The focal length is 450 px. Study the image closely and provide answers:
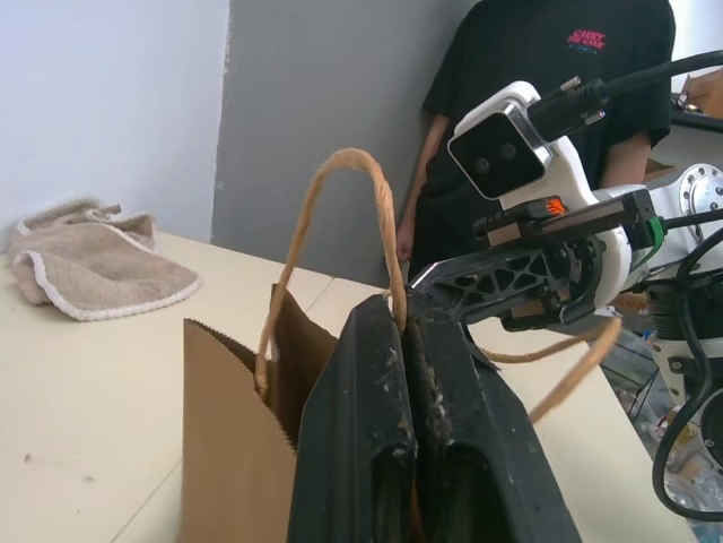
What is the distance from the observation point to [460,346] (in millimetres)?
70

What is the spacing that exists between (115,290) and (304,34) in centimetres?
61.5

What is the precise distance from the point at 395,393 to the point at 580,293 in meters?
0.16

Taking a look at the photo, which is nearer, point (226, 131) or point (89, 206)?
point (89, 206)

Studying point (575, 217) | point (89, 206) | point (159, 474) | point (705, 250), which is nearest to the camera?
point (575, 217)

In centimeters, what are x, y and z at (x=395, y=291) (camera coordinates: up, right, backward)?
(-0.3, 0.6, -8.3)

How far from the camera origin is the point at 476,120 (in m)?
0.20

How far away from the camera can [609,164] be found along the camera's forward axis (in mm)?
844

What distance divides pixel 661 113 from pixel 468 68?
1.186 feet

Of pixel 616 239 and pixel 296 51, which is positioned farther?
pixel 296 51

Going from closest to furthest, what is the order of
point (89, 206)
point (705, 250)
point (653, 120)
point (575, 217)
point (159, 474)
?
1. point (575, 217)
2. point (705, 250)
3. point (159, 474)
4. point (89, 206)
5. point (653, 120)

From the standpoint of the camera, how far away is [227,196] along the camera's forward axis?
3.128 ft

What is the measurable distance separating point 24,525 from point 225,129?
2.583 ft

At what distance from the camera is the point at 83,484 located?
28.6 cm

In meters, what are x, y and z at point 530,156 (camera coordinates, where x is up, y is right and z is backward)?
(0.050, 0.072, -0.189)

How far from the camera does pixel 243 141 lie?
91.2cm

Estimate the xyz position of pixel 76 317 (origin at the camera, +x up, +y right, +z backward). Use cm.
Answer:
(-4.3, -28.7, -44.4)

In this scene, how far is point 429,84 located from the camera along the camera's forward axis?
894mm

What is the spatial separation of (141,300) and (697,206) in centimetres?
50.8

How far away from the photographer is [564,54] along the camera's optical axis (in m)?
0.82

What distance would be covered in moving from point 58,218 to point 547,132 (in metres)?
0.64

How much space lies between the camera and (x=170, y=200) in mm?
822

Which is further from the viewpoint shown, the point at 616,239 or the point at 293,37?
the point at 293,37
